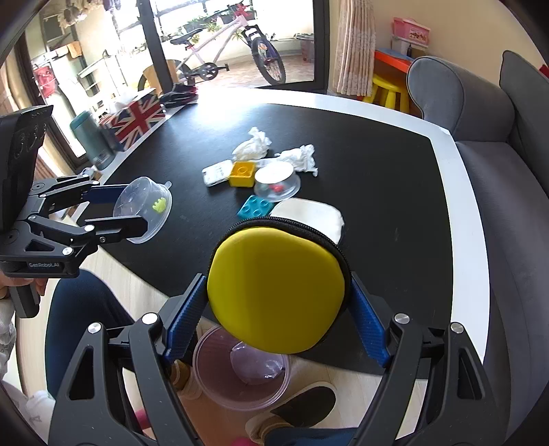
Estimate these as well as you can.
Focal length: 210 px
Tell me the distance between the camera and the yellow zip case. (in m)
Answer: 0.096
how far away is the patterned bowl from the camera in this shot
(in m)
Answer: no patterned bowl in view
